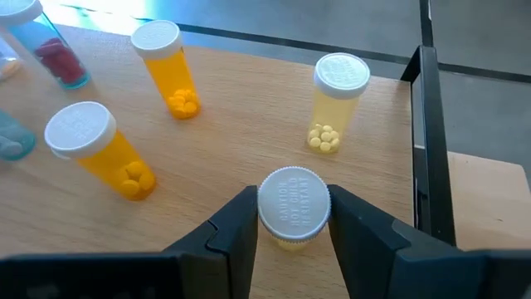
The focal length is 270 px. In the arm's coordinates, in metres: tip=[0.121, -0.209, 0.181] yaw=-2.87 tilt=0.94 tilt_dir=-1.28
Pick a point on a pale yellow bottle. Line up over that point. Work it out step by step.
Pale yellow bottle: at (292, 199)
Spot straight below the gripper: (296, 195)
Offset right in the picture ~ -0.002 m
Offset up in the picture ~ -0.007 m
Picture right, in the arm's axes = (cos(yaw), sin(yaw)) = (cos(-2.87), sin(-2.87)) = (-0.963, -0.268)
Picture up, in the arm's axes = (-sin(yaw), cos(yaw)) = (0.268, -0.963)
Move = offset right * picture right + offset up * picture up = -0.002 * (-0.963, -0.268) + (-0.007) * (0.268, -0.963) = (0.000, 0.007) m
New position = tip + move = (0.121, -0.209) + (0.000, 0.007) = (0.121, -0.202) m
Length of the move = sqrt(0.000**2 + 0.007**2) = 0.007 m
Lined up to begin with (within 0.02 m)? 0.007 < 0.02, so yes
